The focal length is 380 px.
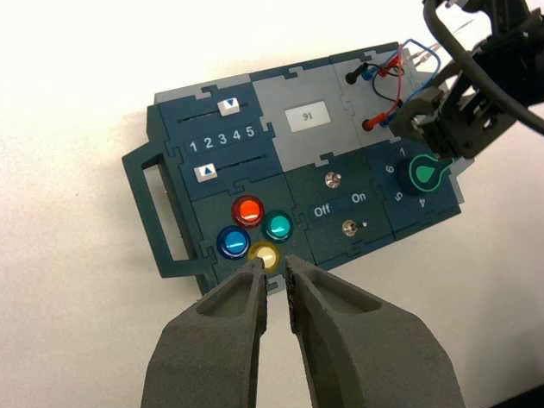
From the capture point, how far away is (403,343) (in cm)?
7.5

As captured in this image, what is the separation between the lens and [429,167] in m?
0.418

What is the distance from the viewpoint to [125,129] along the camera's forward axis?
0.425 m

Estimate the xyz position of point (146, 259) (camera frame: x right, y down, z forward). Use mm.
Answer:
(-141, 62, 412)

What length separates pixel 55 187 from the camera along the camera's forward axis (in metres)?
0.392

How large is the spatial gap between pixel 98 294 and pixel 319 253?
0.240 metres

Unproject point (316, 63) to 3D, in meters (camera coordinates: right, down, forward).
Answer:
(0.049, -0.156, 0.417)

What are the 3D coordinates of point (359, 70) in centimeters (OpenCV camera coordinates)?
(9.7, -15.0, 42.4)

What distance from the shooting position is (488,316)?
21.88 inches

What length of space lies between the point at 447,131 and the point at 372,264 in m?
0.261

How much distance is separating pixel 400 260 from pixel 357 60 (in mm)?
268

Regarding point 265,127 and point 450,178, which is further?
point 450,178

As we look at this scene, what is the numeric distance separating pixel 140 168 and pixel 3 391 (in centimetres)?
26.2

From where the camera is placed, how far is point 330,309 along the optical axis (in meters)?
0.091

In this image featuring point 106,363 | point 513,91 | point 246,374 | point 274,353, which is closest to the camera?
point 246,374

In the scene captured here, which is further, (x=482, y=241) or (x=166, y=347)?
(x=482, y=241)

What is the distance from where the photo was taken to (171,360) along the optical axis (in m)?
0.070

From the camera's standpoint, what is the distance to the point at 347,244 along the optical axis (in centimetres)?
39.7

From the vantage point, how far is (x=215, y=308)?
0.301ft

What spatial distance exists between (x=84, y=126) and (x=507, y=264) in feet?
2.031

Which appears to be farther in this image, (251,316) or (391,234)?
(391,234)

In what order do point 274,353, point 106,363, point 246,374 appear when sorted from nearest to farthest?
1. point 246,374
2. point 106,363
3. point 274,353
